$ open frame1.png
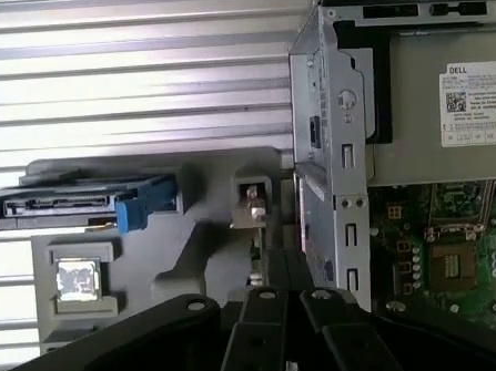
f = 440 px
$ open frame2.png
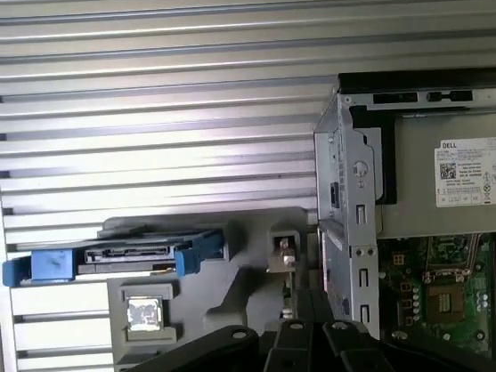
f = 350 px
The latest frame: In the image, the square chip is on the left.
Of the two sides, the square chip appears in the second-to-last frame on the left.
